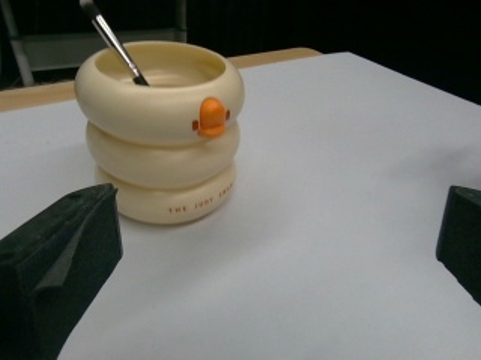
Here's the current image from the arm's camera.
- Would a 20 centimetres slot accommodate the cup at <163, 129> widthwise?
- yep
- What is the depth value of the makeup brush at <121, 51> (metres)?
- The depth is 0.196 metres.
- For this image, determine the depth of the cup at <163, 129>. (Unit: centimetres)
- It's roughly 17.4 centimetres from the lens.
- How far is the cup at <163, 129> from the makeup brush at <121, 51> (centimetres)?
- Estimated: 6.3 centimetres.
